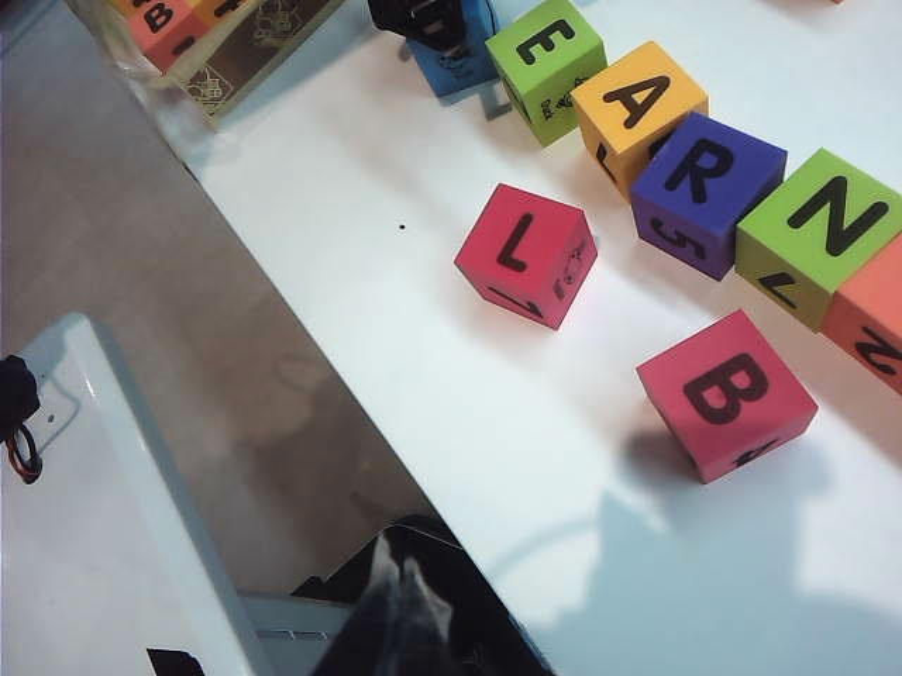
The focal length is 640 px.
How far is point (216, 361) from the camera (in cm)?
145.9
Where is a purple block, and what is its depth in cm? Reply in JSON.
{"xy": [712, 172], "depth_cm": 29.8}
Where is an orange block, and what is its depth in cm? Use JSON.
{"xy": [630, 106], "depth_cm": 32.6}
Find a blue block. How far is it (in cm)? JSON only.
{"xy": [448, 73], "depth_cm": 42.6}
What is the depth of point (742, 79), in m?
0.36
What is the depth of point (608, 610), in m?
0.30
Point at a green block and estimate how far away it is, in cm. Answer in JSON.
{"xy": [832, 217], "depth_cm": 27.3}
